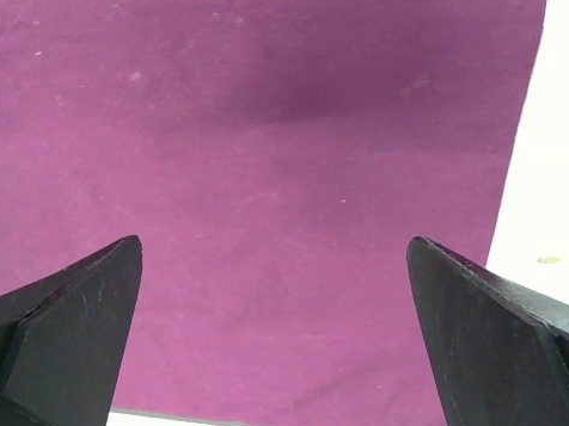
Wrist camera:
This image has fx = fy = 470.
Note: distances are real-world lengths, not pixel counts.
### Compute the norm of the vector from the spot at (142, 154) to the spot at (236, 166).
4.1 cm.

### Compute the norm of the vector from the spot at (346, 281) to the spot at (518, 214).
8.3 cm.

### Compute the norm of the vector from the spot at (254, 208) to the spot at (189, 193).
3.0 cm.

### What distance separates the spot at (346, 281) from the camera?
23.0 cm.

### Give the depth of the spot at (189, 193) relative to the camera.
21.1 cm.

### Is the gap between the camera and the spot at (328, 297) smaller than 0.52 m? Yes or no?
Yes.

